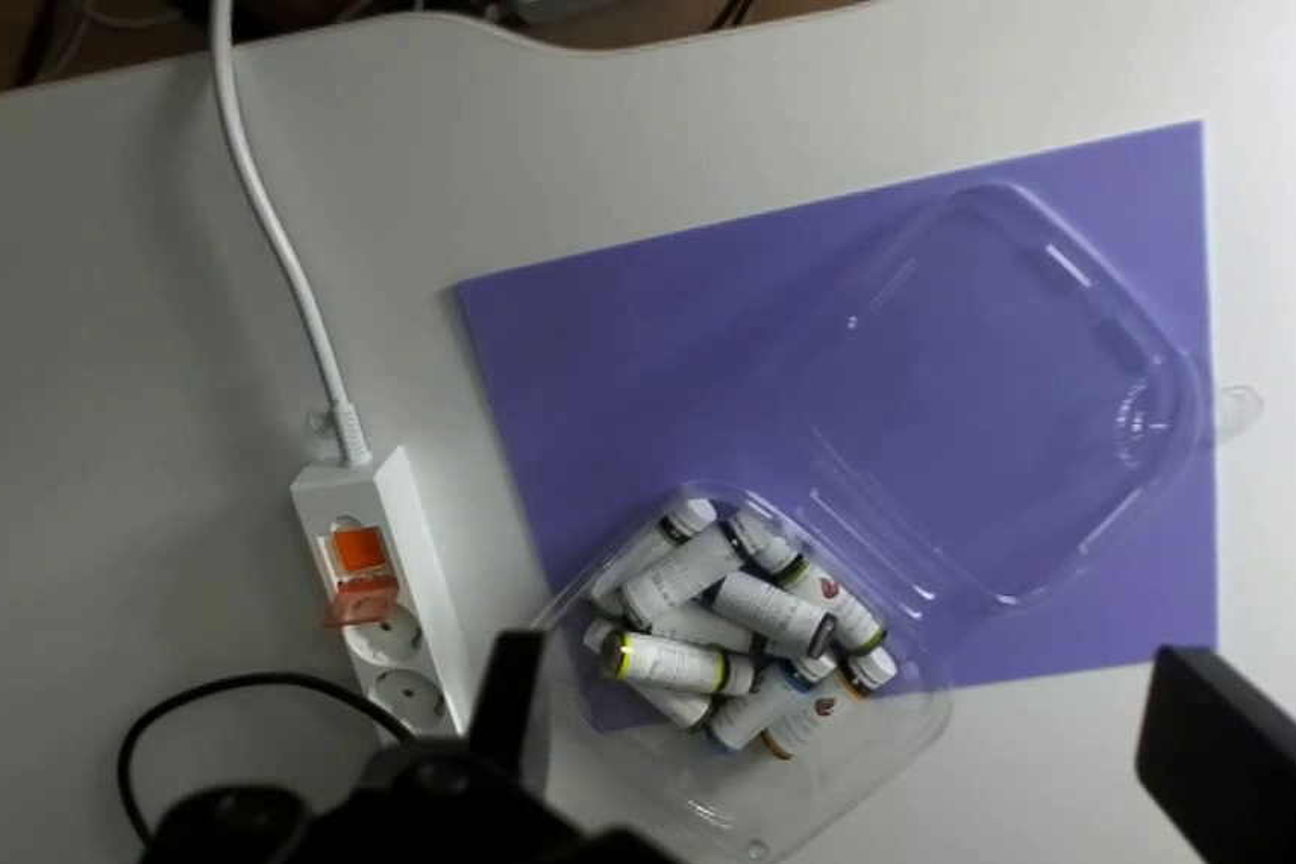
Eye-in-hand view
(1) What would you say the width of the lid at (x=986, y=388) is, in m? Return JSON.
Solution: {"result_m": 0.175}
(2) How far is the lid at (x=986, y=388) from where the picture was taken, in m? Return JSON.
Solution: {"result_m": 0.517}
